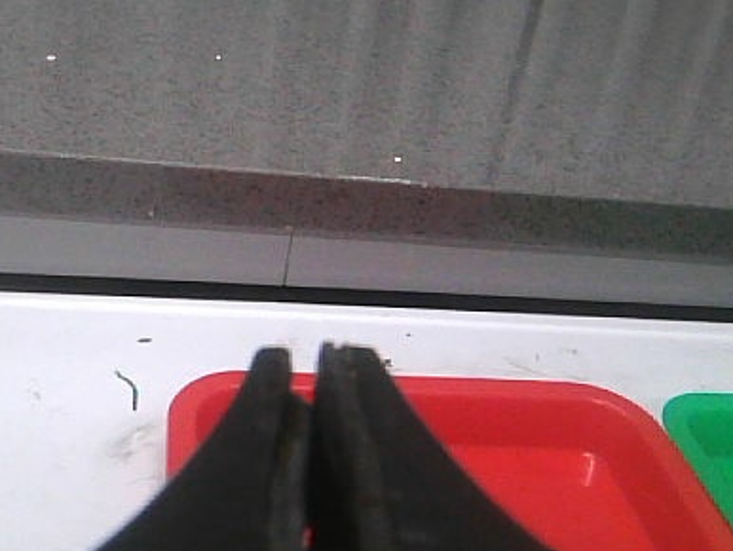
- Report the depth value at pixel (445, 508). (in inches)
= 3.3
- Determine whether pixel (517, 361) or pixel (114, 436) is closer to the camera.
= pixel (114, 436)
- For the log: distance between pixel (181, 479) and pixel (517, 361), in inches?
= 20.9
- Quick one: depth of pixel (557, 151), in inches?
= 26.3
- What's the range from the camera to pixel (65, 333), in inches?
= 21.5
